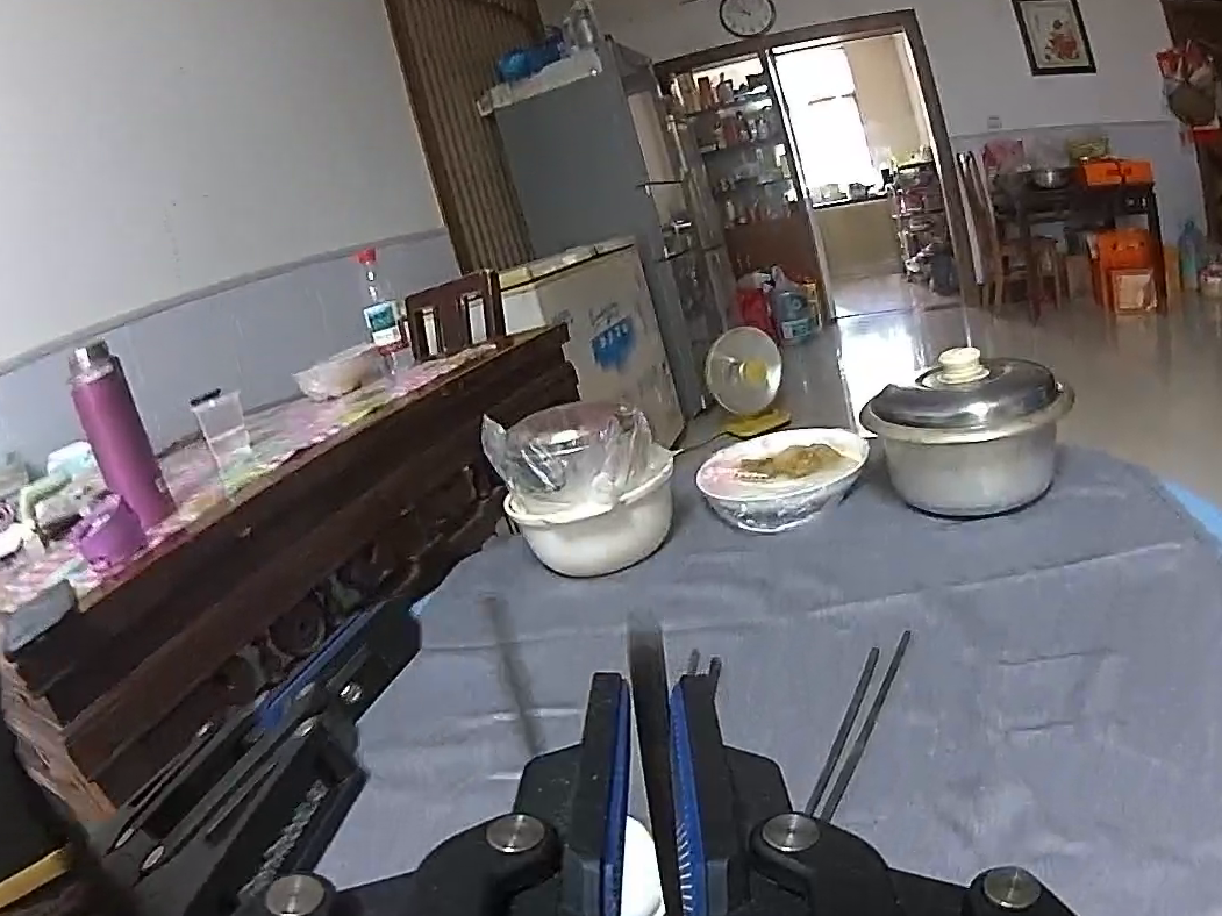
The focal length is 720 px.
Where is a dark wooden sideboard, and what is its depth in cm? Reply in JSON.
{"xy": [279, 548], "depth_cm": 62.8}
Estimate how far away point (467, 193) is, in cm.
281.1
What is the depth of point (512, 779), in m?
0.47
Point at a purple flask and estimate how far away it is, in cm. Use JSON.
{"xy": [122, 443], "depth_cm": 57.5}
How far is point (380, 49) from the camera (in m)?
2.27
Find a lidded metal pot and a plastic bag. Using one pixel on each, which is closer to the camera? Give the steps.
Lidded metal pot: pixel (971, 431), depth ≈ 58.4 cm
Plastic bag: pixel (593, 501), depth ≈ 68.4 cm
Comparison: 58.4 < 68.4
Closer: lidded metal pot
